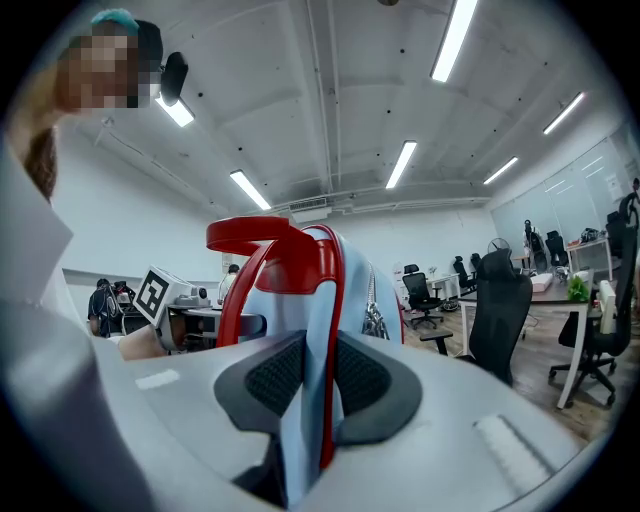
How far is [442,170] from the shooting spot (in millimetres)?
3497

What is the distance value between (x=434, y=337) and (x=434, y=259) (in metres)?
3.842

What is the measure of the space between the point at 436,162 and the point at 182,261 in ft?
21.383

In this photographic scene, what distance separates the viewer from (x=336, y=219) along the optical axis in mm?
4246

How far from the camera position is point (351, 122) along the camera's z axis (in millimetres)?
2105

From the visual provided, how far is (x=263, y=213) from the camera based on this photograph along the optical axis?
3.790 meters

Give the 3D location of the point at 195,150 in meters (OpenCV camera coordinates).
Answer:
(-1.958, -1.692, 1.700)

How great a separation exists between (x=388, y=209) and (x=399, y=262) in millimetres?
1591

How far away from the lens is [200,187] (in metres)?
2.316

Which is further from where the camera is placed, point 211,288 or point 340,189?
point 340,189

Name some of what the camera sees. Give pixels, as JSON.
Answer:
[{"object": "red strap", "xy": [331, 330]}, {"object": "chair", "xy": [497, 310]}]

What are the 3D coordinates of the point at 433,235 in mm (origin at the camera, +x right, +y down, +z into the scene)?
(3408, -631, 3835)

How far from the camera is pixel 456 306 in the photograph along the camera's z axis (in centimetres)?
269.4

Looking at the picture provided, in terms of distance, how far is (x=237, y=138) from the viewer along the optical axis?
187.1cm

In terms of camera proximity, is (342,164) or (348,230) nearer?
(342,164)

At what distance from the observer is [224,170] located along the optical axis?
90.79 inches

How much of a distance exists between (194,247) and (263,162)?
2207mm
